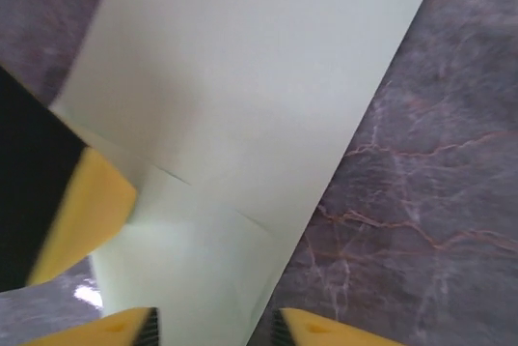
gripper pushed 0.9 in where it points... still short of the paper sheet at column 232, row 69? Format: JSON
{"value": true}
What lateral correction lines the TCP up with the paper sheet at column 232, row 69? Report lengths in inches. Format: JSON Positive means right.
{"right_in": 0.2}
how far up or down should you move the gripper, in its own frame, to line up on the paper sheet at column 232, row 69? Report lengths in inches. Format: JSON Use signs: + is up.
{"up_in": 2.1}
